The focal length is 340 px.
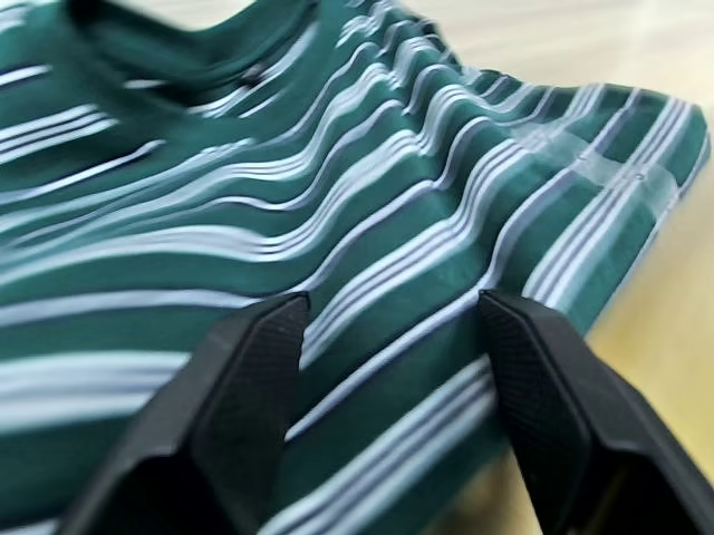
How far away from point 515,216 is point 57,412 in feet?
0.458

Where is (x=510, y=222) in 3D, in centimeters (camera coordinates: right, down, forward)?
(4.5, -2.0, 10.6)

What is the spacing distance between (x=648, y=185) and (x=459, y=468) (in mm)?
115

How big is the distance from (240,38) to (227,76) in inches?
1.04

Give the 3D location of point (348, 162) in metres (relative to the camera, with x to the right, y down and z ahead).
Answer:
(-0.007, -0.052, 0.142)

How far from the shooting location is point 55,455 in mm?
82

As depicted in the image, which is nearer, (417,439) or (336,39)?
(417,439)

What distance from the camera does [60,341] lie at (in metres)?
0.097

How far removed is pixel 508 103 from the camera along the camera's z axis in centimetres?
15.6

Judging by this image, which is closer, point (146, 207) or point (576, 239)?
point (576, 239)

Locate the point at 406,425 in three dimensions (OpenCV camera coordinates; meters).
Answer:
(0.010, 0.034, 0.083)

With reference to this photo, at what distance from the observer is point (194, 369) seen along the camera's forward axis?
60 mm

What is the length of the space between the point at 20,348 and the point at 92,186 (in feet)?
0.270

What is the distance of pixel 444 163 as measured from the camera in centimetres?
12.9

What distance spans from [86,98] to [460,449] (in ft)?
0.702

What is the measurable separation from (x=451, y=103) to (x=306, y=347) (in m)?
0.115

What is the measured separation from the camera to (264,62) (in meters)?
0.188

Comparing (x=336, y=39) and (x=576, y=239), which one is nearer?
(x=576, y=239)

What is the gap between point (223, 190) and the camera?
0.144 metres

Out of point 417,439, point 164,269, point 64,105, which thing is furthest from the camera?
point 64,105

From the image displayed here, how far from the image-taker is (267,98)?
180mm

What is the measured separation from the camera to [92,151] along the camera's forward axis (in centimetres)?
15.1

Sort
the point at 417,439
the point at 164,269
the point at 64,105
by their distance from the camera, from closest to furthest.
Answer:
1. the point at 417,439
2. the point at 164,269
3. the point at 64,105
